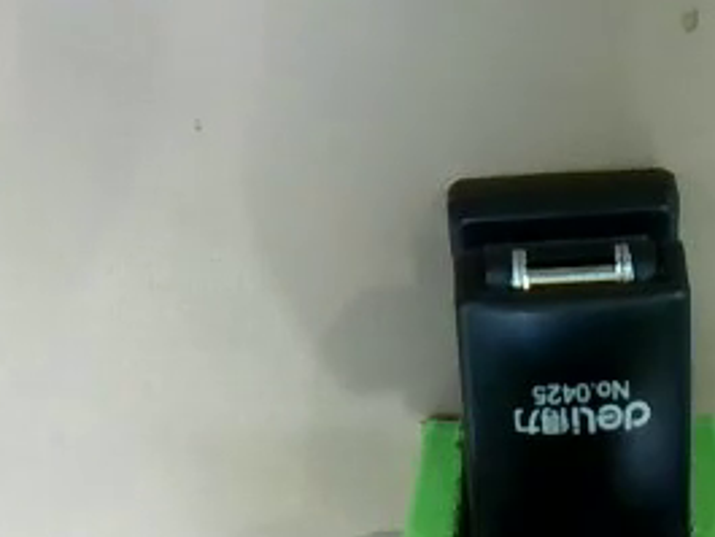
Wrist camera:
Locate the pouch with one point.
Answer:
no pouch in view
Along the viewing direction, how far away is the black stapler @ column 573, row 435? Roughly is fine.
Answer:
about 12 centimeters
